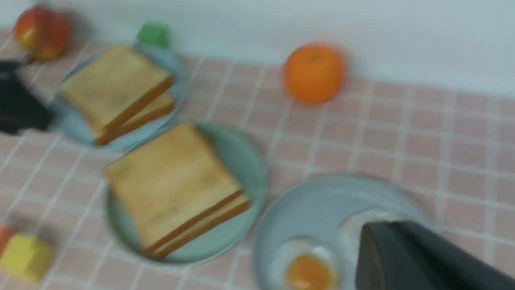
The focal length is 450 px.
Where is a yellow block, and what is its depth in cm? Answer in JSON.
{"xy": [26, 257], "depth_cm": 48.2}
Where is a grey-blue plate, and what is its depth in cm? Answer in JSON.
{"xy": [243, 161], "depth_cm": 54.8}
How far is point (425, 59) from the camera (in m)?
0.563
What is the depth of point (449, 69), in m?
0.564
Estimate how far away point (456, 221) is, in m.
0.474
